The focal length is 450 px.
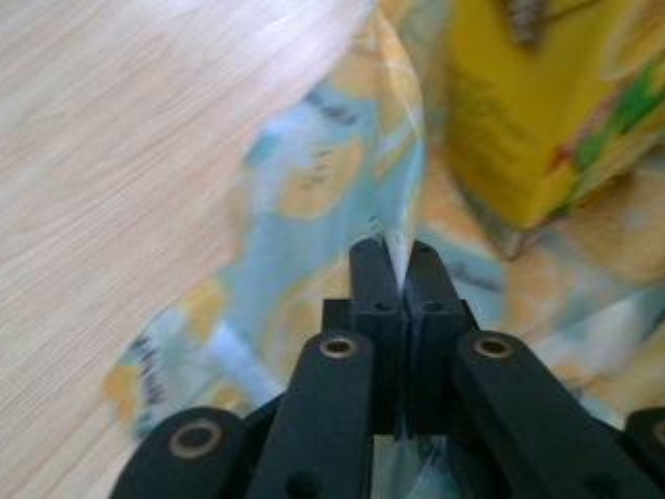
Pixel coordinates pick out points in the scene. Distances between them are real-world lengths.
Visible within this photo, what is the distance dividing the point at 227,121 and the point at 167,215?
0.187 ft

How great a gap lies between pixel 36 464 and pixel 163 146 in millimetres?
147

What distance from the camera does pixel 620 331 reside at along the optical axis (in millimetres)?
145

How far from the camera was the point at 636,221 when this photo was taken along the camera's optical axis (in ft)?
0.53

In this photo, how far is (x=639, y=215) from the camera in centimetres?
16.2

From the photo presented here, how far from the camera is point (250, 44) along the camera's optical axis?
0.822ft

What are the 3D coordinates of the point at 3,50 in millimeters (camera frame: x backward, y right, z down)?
(-294, -212, -128)

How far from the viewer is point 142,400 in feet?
0.55

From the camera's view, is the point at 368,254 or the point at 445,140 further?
the point at 445,140

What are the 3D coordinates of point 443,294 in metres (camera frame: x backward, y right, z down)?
(-0.085, 0.021, 0.008)

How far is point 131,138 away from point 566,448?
240 millimetres

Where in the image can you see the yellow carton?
(568, 102)

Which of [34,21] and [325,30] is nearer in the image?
[325,30]

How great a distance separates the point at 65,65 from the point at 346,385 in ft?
0.97

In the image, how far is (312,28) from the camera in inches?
9.72

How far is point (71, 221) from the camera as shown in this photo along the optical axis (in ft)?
0.72

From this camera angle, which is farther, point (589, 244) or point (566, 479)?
point (589, 244)

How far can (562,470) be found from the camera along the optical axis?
0.05 m
